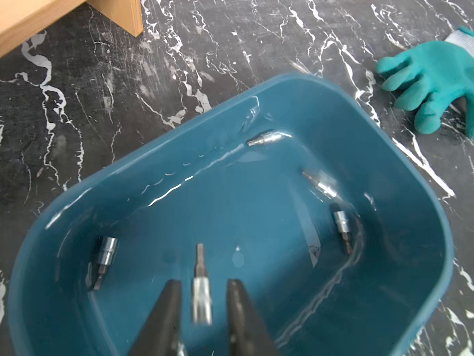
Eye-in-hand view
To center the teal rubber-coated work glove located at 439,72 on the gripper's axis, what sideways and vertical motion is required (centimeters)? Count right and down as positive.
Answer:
+28.8, -5.3
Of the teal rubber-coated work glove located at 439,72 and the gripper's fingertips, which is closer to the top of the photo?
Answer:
The teal rubber-coated work glove located at 439,72
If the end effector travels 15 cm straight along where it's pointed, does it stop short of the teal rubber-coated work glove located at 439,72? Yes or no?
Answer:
Yes
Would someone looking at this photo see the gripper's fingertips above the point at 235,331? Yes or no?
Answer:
Yes
